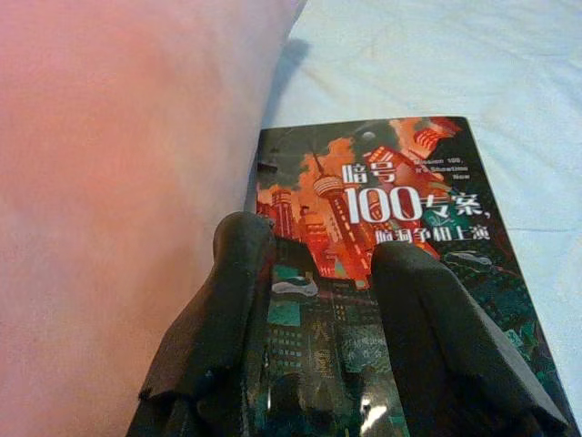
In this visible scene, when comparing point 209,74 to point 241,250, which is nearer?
point 241,250

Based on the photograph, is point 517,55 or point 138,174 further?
point 517,55

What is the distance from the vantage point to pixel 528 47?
325mm

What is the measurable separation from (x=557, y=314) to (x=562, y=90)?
0.638 feet

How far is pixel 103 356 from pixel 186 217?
5.4cm

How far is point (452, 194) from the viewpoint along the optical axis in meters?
0.23

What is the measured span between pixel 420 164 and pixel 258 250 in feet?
0.64

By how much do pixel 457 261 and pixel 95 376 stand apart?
0.18 m

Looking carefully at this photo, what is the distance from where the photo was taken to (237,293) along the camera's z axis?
6.9 centimetres

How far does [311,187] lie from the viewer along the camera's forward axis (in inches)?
9.48

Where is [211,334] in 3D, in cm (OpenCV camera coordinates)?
(-1.4, 1.9, 6.2)

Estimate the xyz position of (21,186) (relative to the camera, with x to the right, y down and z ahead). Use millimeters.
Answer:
(-69, -9, 94)

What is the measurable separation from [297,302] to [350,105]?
166 mm

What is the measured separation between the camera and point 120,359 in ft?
0.33

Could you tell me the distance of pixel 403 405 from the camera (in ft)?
0.28

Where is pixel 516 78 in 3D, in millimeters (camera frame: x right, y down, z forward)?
(184, -117, 303)

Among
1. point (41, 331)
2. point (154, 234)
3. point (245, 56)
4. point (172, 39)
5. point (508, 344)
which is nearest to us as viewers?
point (508, 344)

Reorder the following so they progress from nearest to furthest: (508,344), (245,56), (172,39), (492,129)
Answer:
(508,344)
(172,39)
(245,56)
(492,129)

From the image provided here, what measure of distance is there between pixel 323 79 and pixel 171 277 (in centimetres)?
23.9

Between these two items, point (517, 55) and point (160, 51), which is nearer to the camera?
point (160, 51)

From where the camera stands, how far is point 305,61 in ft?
1.05

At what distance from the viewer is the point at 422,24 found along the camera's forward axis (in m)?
0.35

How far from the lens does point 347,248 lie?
217 millimetres
